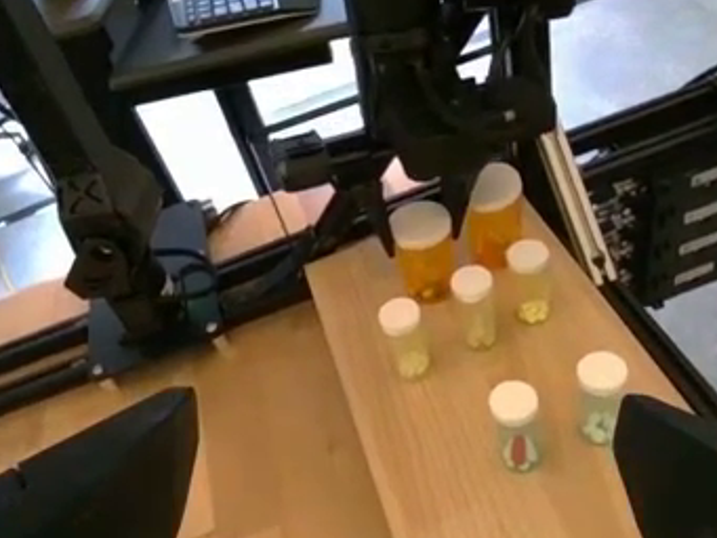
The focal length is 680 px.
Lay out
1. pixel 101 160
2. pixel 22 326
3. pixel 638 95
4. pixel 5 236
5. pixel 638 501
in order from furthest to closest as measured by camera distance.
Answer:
pixel 5 236 > pixel 638 95 > pixel 22 326 > pixel 101 160 > pixel 638 501

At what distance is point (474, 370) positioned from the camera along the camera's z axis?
0.47 m

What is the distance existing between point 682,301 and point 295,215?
1.15 meters

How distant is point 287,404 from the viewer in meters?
0.55

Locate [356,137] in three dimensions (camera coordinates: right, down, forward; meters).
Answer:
(-0.002, -0.085, 0.447)

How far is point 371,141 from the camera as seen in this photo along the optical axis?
445 millimetres

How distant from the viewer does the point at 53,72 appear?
0.46 m

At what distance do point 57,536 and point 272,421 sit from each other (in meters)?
0.48

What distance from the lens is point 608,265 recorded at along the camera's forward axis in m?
0.55

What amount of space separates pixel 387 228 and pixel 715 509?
40.5 cm

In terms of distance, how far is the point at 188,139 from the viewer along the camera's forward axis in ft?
7.82

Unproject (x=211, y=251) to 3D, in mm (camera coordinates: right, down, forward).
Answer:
(-152, -18, 699)

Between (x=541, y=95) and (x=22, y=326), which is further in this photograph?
(x=22, y=326)

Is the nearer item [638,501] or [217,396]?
[638,501]

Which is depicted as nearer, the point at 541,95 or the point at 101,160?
the point at 541,95

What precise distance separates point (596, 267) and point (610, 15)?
2.32 metres

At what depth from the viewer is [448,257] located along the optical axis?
0.50 m

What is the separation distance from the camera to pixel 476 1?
392 millimetres

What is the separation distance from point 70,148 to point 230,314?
0.20 metres

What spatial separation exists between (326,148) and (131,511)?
1.249 feet

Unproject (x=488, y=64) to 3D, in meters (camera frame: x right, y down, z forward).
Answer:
(0.086, -0.136, 0.462)

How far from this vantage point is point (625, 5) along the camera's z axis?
2568 millimetres

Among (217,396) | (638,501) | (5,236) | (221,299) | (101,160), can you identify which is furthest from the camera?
(5,236)
